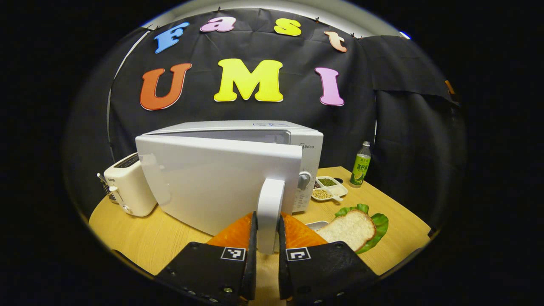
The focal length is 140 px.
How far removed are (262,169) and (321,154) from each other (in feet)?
2.21

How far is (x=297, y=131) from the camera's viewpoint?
24.8 centimetres

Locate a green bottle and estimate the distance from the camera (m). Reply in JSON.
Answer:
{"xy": [360, 165], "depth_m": 0.423}

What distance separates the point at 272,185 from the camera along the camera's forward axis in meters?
0.13

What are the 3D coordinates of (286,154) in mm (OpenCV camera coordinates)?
(15, 0, 132)

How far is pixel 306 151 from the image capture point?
0.26 meters

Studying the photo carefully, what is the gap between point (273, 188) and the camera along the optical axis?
0.13m

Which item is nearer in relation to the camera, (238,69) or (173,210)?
(173,210)

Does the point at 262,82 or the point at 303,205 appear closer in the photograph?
the point at 303,205

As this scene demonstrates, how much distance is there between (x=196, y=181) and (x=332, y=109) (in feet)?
2.56

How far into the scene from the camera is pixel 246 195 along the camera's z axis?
152mm

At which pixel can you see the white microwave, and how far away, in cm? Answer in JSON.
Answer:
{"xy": [306, 161], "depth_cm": 26.9}

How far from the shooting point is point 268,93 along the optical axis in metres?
0.64

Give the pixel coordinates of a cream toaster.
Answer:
(127,187)

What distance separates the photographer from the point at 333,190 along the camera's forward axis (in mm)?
430

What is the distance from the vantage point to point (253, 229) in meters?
0.10

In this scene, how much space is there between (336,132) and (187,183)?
778 millimetres

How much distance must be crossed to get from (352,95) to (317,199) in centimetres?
74.6

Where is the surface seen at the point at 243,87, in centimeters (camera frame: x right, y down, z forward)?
(-13.8, -38.9, 59.9)

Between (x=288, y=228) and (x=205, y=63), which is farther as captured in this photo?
(x=205, y=63)
